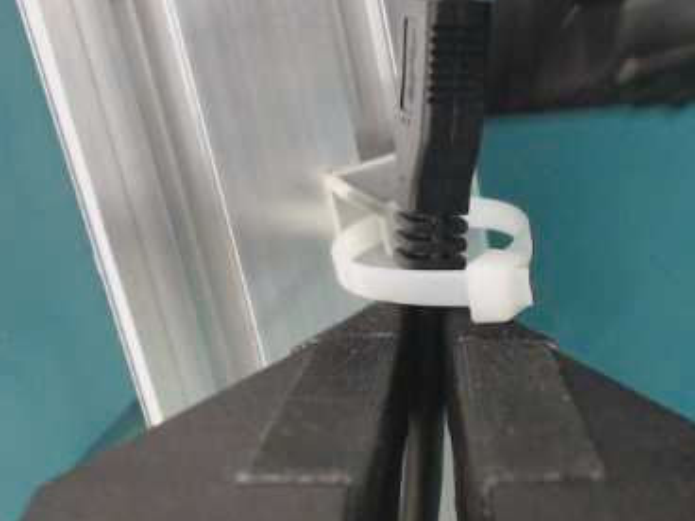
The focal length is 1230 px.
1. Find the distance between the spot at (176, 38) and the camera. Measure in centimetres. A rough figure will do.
18 centimetres
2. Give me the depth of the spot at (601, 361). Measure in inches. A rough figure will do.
10 inches
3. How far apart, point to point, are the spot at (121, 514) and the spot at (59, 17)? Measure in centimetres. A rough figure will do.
11 centimetres
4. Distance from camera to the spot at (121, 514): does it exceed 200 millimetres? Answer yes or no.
No
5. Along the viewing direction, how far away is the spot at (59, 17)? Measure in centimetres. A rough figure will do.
18 centimetres
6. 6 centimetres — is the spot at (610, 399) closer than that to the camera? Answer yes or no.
No
